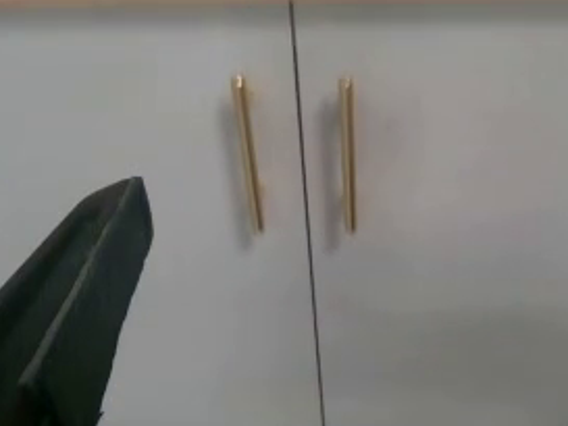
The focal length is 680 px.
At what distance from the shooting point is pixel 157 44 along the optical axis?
510mm

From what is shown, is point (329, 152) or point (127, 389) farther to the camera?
point (127, 389)

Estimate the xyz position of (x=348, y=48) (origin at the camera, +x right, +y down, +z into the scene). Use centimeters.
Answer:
(4.7, -12.1, 50.0)

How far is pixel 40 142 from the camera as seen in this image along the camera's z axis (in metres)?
0.575

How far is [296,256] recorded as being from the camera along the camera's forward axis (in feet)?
2.092

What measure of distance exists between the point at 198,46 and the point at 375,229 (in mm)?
222

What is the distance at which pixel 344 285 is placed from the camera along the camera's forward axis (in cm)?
65.8

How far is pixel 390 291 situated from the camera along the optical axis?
2.160 ft

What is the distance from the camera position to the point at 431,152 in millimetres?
553

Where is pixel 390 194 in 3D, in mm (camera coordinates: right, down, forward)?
(91, -16, 584)

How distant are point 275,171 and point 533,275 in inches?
10.60

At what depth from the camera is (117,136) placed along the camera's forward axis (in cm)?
56.4

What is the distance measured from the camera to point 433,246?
61.7cm

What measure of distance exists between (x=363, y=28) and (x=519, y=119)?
0.147m

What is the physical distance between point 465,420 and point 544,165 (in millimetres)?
373

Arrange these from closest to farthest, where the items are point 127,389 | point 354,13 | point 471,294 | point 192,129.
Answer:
point 354,13 → point 192,129 → point 471,294 → point 127,389

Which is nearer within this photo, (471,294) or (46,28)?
(46,28)

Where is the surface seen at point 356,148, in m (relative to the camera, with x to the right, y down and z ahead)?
(0.060, -0.053, 0.557)

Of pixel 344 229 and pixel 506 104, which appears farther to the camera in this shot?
pixel 344 229

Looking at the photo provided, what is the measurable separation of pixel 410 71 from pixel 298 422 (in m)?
0.472

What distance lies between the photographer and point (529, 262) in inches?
24.53

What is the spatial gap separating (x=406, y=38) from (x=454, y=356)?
1.217 ft

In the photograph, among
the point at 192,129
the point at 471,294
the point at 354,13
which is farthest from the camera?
the point at 471,294
